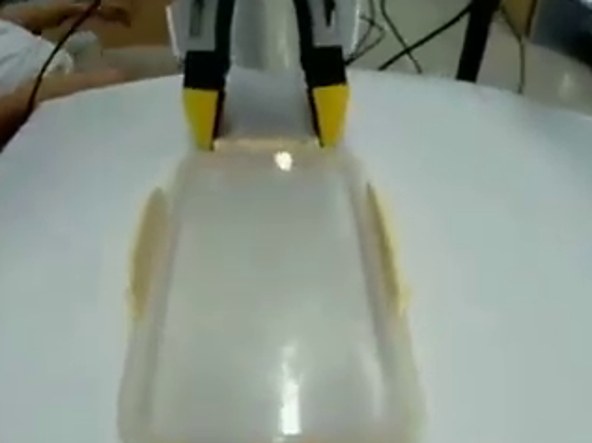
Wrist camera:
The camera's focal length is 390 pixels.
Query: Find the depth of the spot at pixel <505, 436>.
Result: 5 inches.
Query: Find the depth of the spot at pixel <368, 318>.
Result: 6 inches.
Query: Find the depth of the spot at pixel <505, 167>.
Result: 10 inches.
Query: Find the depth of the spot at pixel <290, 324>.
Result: 6 inches.
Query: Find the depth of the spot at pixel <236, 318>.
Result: 6 inches.
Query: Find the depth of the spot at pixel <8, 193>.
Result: 9 inches.
